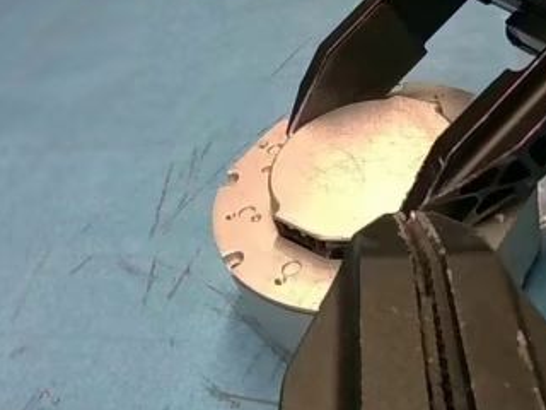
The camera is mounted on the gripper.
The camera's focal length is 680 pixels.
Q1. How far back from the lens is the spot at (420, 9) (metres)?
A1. 0.201

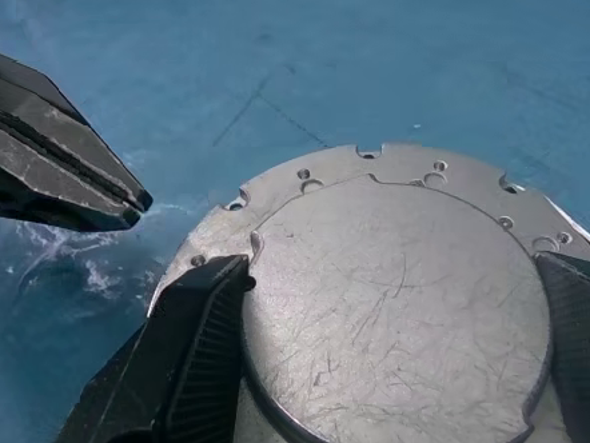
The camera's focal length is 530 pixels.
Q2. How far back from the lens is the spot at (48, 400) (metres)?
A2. 0.181

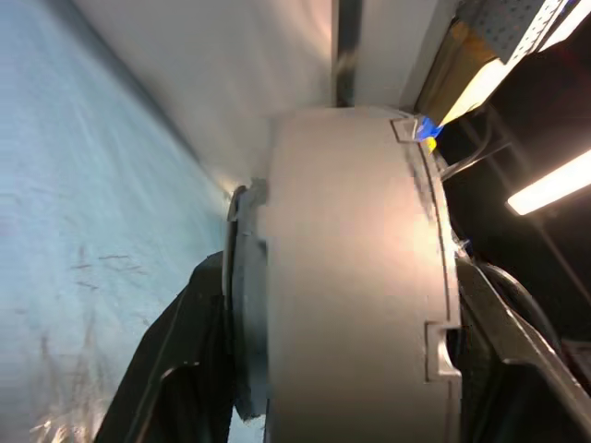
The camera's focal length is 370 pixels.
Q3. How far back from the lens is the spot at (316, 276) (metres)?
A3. 0.061

